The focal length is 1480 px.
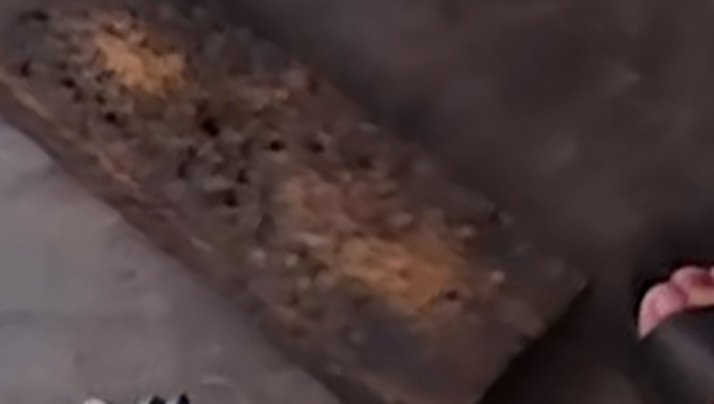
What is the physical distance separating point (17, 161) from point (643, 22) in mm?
319

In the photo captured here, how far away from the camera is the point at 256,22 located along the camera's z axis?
2.293 ft

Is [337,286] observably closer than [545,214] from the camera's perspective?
Yes

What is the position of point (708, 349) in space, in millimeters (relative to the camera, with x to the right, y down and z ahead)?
(149, 62, 640)

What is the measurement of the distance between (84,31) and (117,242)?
0.100 m

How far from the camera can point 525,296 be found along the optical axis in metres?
0.627

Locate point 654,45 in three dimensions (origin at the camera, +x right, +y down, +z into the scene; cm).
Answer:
(14.8, -7.8, 74.7)

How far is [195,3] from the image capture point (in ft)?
2.290

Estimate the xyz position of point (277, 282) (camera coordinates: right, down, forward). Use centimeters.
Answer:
(-3.4, 3.4, 63.1)

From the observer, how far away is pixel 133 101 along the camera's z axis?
66.9cm

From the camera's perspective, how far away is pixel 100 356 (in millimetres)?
657

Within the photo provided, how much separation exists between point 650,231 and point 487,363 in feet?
0.453

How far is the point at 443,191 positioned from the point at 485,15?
0.145m

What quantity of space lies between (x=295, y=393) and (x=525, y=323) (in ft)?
0.359

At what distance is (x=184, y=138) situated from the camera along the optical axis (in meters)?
0.660

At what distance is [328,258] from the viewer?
63.7 cm

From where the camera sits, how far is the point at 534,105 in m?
0.735

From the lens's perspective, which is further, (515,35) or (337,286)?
(515,35)

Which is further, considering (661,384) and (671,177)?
(671,177)

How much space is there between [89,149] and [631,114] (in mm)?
263

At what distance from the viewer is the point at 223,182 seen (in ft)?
2.139
